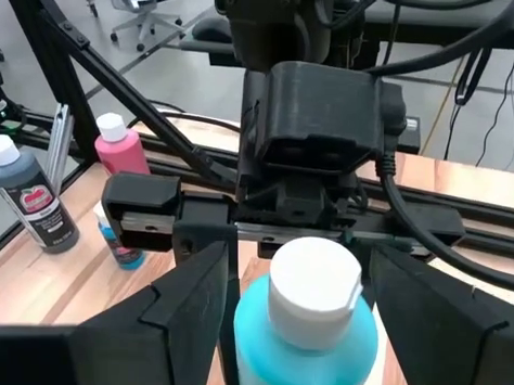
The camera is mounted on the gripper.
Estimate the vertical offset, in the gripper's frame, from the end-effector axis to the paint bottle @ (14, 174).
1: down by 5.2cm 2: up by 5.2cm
1
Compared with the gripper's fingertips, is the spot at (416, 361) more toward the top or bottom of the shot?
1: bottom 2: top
1
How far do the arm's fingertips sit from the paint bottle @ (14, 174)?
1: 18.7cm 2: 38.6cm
2
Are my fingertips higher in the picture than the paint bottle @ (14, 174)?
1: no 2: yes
1
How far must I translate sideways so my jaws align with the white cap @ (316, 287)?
right by 0.3cm
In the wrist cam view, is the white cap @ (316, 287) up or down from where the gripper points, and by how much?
down by 0.3cm
